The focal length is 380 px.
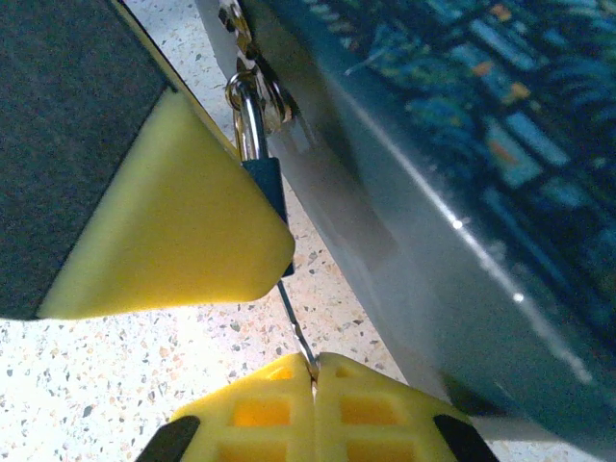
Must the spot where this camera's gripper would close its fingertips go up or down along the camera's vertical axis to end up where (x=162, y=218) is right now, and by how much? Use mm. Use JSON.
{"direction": "up", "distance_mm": 37}

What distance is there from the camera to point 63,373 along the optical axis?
163 mm

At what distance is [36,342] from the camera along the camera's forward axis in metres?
0.17

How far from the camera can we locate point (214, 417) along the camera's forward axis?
0.210 feet

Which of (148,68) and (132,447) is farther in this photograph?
(132,447)

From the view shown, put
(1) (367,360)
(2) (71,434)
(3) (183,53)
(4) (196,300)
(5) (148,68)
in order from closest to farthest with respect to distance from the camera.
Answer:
(5) (148,68)
(4) (196,300)
(1) (367,360)
(2) (71,434)
(3) (183,53)

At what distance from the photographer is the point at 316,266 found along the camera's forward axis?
0.488 ft

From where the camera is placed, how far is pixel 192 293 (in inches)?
2.48

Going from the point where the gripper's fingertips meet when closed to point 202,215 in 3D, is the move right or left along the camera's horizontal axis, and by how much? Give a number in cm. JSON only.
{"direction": "left", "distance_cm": 1.7}

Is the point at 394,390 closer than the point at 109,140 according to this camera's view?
No

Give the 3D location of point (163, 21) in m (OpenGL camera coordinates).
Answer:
(-0.084, 0.122, -0.214)

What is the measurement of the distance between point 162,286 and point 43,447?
15.4 centimetres

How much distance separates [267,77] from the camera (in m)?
0.09

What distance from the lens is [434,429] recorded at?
5.9 centimetres

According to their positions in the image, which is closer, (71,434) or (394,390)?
(394,390)

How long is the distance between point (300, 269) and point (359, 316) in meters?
0.03

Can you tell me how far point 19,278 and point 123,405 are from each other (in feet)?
0.42

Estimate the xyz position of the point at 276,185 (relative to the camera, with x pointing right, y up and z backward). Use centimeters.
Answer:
(-0.6, 1.0, -7.5)

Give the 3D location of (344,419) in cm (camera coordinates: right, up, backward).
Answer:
(0.7, -3.5, -7.1)

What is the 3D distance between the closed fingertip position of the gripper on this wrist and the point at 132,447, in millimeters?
101

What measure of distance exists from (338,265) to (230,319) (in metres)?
0.05

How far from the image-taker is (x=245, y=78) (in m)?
0.09

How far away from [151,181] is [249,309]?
4.30 inches

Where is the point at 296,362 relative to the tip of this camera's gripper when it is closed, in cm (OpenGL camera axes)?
(-0.4, 0.6, 0.8)

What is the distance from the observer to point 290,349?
0.465 ft

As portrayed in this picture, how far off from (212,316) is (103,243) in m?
0.11

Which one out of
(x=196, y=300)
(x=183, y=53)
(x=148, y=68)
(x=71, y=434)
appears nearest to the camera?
(x=148, y=68)
